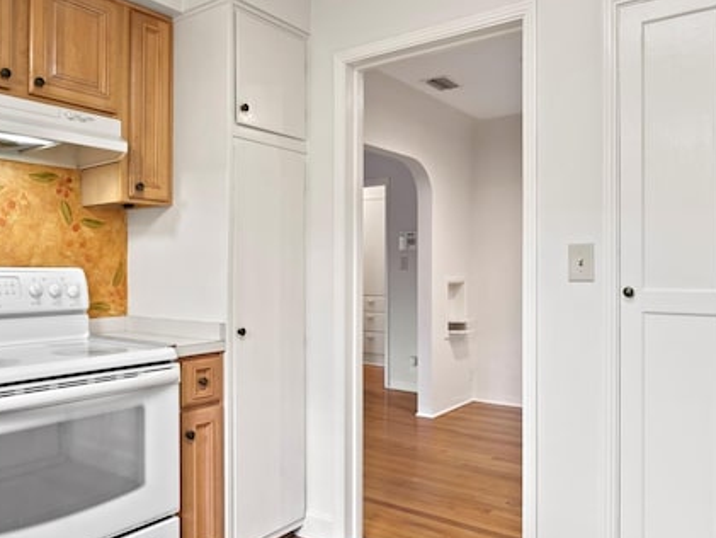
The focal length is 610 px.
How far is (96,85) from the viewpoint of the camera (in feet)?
7.41

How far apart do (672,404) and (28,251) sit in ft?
7.58

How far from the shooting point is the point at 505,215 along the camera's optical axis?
207 inches

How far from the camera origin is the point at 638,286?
189 centimetres

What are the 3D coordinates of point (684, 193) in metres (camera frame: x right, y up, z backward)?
(0.97, 0.22, -1.81)

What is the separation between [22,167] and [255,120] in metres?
0.90

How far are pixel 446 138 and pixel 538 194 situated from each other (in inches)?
120

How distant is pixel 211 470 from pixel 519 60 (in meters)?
2.97

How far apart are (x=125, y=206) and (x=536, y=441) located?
74.7 inches

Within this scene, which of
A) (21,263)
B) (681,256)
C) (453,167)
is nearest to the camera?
(681,256)

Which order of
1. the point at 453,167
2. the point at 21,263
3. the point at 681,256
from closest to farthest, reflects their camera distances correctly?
the point at 681,256 → the point at 21,263 → the point at 453,167

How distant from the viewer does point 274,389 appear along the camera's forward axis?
2524mm

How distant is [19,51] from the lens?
205 centimetres

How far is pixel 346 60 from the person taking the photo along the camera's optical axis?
8.46ft

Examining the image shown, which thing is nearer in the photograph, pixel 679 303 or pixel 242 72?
pixel 679 303

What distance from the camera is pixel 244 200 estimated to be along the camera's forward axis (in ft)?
7.83

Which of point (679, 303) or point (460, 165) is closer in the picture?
point (679, 303)

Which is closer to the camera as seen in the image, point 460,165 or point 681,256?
point 681,256

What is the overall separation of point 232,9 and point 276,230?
2.86 feet

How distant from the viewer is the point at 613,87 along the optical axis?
75.5 inches

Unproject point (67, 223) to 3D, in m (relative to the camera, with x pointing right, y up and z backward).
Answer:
(-1.17, 0.18, -2.47)

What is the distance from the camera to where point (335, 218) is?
259 cm

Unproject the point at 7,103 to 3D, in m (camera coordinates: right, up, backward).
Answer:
(-1.14, 0.54, -1.98)
